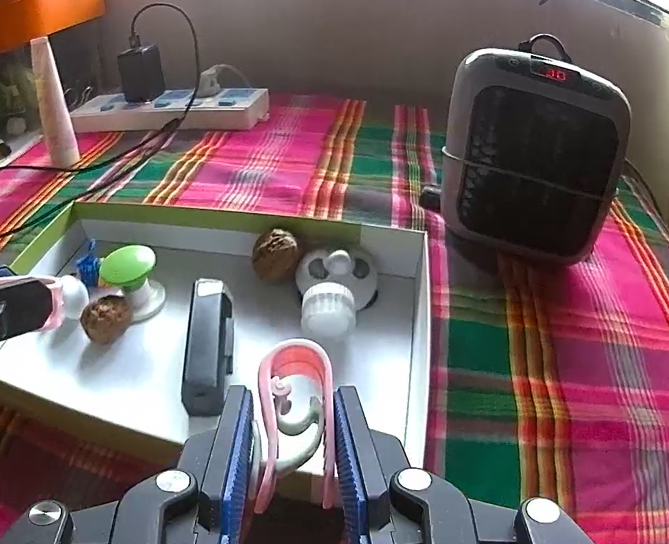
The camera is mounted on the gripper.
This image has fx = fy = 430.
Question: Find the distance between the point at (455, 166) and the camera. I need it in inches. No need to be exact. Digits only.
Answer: 10

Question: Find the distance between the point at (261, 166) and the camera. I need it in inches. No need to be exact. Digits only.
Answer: 14

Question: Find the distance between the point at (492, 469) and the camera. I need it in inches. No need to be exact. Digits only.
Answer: 7

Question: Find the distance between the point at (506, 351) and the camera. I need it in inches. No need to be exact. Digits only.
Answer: 9

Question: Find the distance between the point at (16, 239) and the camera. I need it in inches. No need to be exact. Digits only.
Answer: 11

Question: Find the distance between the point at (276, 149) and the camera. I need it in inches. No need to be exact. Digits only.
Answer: 15

